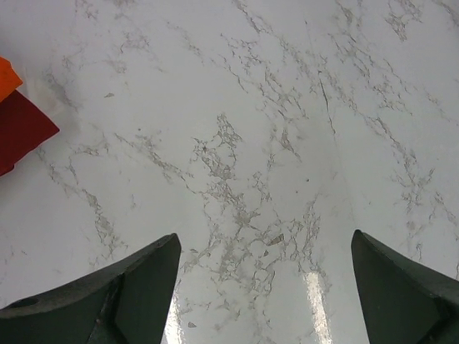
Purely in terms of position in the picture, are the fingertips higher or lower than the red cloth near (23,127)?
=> lower
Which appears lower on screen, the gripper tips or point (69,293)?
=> point (69,293)
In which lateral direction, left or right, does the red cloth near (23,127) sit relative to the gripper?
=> left
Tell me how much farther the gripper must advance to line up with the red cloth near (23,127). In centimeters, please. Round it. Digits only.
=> 20
